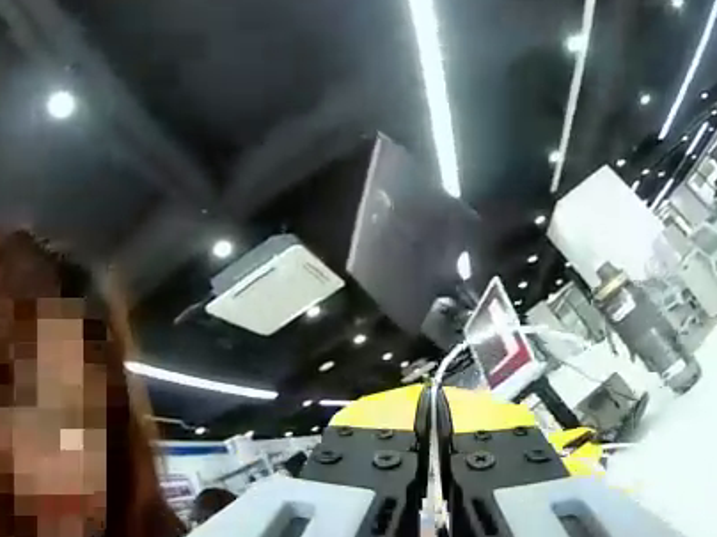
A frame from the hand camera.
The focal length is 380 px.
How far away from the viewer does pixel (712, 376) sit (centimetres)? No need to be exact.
Approximately 27 centimetres.
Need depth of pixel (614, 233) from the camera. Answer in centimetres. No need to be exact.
375 centimetres or so.
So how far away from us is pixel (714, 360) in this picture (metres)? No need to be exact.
Estimated at 0.30 metres.
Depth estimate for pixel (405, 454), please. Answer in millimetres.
I'd say 76 millimetres.
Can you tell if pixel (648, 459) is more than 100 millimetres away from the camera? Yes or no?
yes
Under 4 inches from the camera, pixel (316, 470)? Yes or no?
yes
